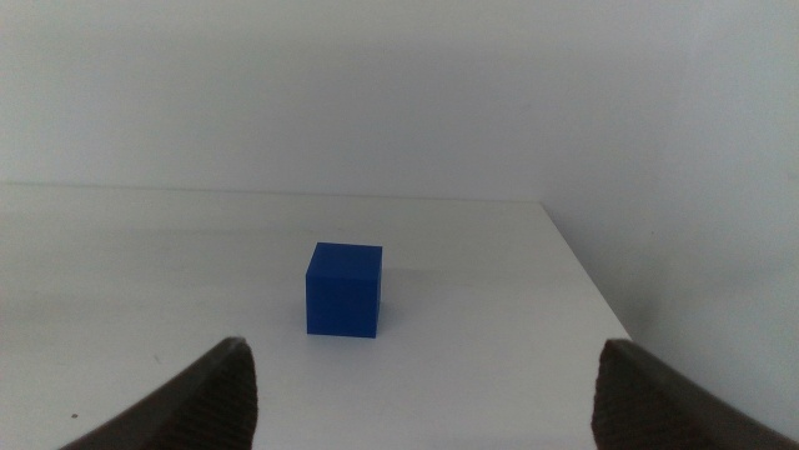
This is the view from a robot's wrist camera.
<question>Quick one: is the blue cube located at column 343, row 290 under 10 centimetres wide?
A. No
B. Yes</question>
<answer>B</answer>
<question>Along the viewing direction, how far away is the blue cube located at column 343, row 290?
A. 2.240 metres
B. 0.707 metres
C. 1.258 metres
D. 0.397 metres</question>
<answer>D</answer>
